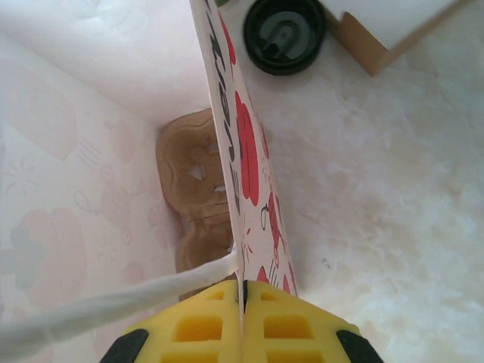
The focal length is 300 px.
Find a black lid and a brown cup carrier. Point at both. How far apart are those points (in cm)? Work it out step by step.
Black lid: at (284, 30), depth ≈ 33.3 cm
Brown cup carrier: at (187, 150), depth ≈ 31.5 cm
Offset in the image plane ≈ 17.4 cm
Depth offset = 33.3 − 31.5 = 1.8 cm
Straight-line distance = √(offset in the image plane² + depth offset²) = √(17.4² + 1.8²) = 17.5 cm
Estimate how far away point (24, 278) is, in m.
0.155
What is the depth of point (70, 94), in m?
0.212
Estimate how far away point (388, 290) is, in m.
0.312
